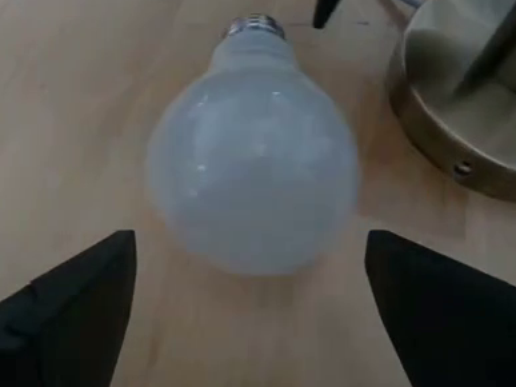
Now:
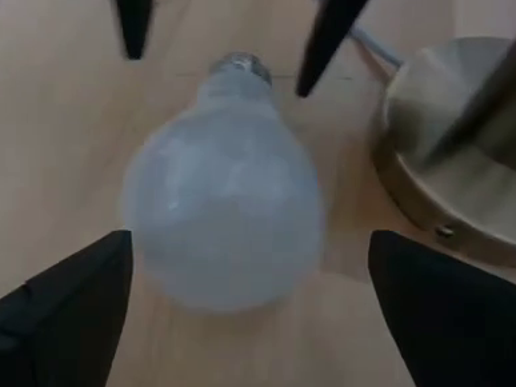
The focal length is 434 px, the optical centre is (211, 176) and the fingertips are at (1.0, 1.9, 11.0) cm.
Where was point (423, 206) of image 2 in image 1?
[441, 143]
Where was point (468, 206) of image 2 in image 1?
[490, 142]
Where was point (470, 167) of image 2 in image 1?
[491, 103]
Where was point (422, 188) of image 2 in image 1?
[441, 126]
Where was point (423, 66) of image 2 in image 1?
[442, 5]
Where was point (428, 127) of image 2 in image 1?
[448, 66]
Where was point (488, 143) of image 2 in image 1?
[510, 78]
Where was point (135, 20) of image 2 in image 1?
out of view
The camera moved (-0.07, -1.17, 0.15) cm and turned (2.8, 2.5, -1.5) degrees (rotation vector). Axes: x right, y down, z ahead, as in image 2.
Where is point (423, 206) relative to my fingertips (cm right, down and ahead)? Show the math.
Match in image 1: (441, 143)
Lens distortion: small
With the camera's turn undone = (441, 143) rotated by (-2.8, -2.5, 1.5) degrees = (417, 170)
Parallax in y = 170 - 206 = -36 px
Pixels from centre = 170 - 176 = -6 px
Depth = (focal length * move down - pixels from centre * move ahead) / parallax = (434 * (-1.17) - (-6) * 0.15) / (-36) = (-507.78 - (-0.9)) / (-36) = -506.88 / (-36) = 14.1 cm
Right of the camera = (x - centre x) * depth / focal length = (423 - 211) * 14.1 / 434 = 6.9 cm
Down from the camera = (y - centre y) * depth / focal length = (206 - 176) * 14.1 / 434 = 1.0 cm
Offset = (right, down, depth) - fingertips = (6.9, 1.0, 14.1) - (1.0, 1.9, 11.0) = (5.9, -0.9, 3.1) cm
Between the fingers? no
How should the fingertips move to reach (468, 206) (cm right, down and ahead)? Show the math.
Match in image 1: (490, 142)
Lens distortion: small
With the camera's turn undone = (490, 142) rotated by (-2.8, -2.5, 1.5) degrees = (464, 171)
Parallax in y = 171 - 206 = -35 px
Pixels from centre = 171 - 176 = -5 px
Depth = (focal length * move down - pixels from centre * move ahead) / parallax = (434 * (-1.17) - (-5) * 0.15) / (-35) = (-507.78 - (-0.75)) / (-35) = -507.03 / (-35) = 14.5 cm
Right of the camera = (x - centre x) * depth / focal length = (468 - 211) * 14.5 / 434 = 8.6 cm
Down from the camera = (y - centre y) * depth / focal length = (206 - 176) * 14.5 / 434 = 1.0 cm
Offset = (right, down, depth) - fingertips = (8.6, 1.0, 14.5) - (1.0, 1.9, 11.0) = (7.6, -0.9, 3.5) cm
Between the fingers? no
